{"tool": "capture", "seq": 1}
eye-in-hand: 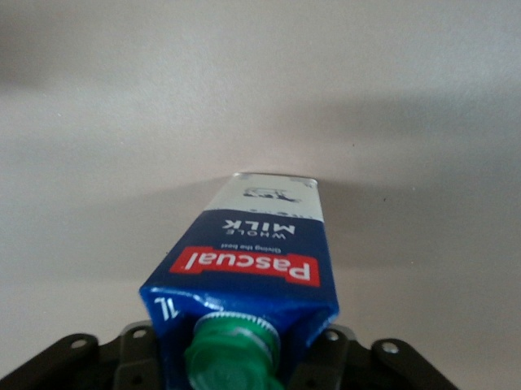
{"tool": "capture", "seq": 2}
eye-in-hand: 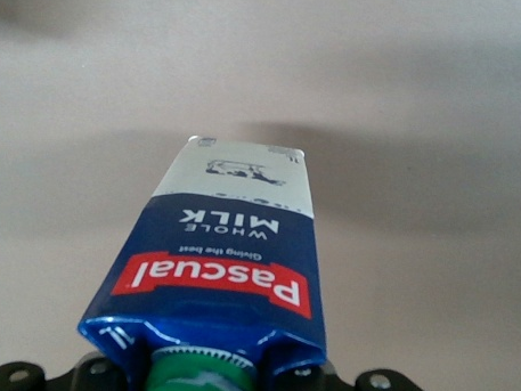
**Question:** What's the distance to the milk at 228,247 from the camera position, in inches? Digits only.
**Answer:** 5.3

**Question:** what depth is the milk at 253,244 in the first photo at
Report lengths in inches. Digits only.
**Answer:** 5.5

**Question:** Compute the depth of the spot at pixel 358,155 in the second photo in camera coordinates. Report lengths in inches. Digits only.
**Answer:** 15.8

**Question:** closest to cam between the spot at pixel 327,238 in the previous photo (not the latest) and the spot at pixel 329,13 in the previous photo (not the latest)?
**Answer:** spot at pixel 329,13 in the previous photo (not the latest)

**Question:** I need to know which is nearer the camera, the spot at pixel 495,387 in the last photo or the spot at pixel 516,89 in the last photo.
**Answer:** spot at pixel 516,89 in the last photo

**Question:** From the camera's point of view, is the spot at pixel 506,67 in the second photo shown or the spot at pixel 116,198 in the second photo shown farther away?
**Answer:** spot at pixel 116,198 in the second photo shown

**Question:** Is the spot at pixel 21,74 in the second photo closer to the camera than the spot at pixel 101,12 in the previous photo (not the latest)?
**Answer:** no

